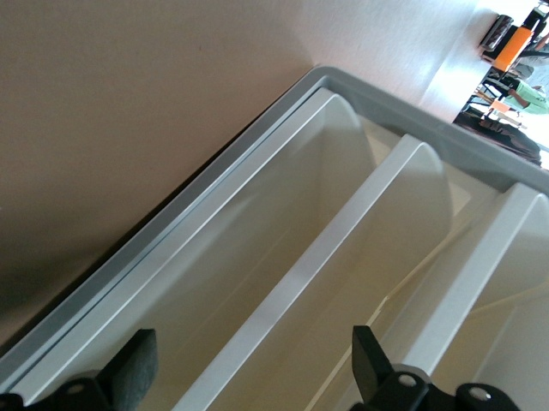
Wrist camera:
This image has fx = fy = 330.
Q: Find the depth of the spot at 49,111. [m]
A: 0.113 meters
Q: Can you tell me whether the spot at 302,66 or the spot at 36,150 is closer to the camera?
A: The spot at 36,150
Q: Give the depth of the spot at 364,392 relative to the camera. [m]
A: 0.127 meters
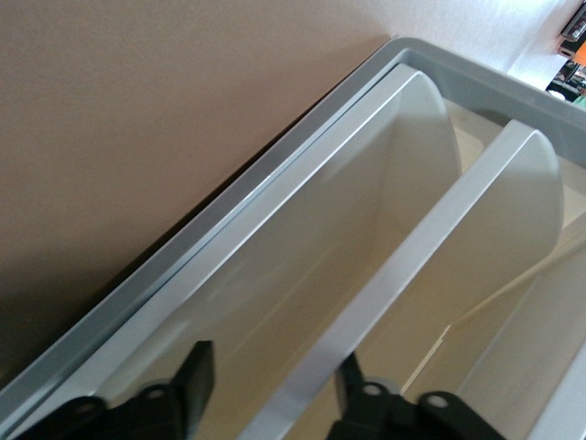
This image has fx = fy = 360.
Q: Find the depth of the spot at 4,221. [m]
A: 0.099 meters
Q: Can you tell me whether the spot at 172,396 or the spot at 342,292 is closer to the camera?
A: The spot at 172,396
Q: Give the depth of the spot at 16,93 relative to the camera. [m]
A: 0.082 meters
